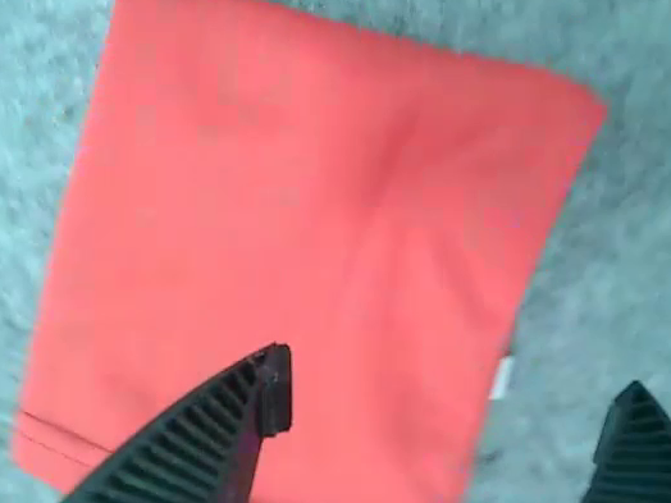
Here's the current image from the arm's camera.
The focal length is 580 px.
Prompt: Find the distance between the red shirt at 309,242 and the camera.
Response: 19 centimetres

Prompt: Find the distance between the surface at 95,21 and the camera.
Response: 19 centimetres

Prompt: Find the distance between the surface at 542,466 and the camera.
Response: 20 centimetres

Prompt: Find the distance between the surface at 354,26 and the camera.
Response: 18 centimetres

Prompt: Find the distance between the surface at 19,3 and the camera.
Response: 19 centimetres

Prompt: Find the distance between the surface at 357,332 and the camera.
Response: 20 centimetres

